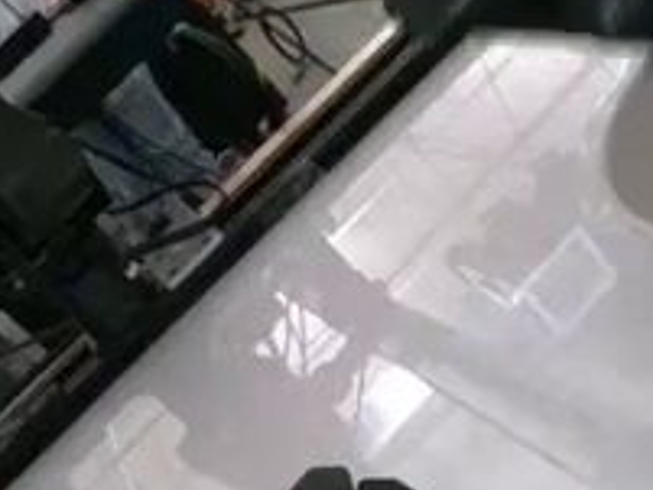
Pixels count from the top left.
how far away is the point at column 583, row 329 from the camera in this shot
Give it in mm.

~404 millimetres

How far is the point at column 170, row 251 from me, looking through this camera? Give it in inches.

~29.5 inches

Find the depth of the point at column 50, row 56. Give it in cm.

~111.6 centimetres

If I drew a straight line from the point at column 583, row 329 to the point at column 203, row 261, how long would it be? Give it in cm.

~38.4 centimetres

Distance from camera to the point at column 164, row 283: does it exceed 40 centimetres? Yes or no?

Yes

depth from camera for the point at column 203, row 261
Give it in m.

~0.740 metres

